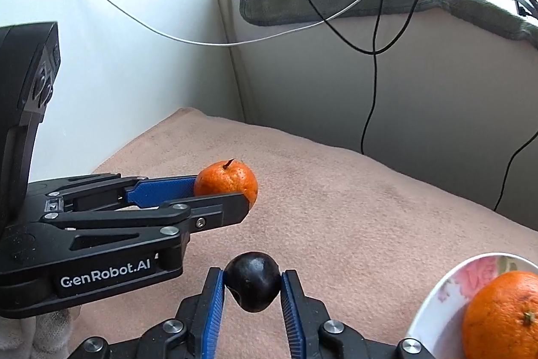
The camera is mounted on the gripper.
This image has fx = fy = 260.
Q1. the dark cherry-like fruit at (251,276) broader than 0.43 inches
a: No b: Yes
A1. b: Yes

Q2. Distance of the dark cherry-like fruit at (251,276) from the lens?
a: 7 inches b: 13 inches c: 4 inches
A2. c: 4 inches

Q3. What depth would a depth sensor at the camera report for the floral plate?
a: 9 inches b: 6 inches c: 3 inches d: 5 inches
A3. d: 5 inches

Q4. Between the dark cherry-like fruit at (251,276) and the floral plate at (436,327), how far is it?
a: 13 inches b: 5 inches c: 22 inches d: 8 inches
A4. b: 5 inches

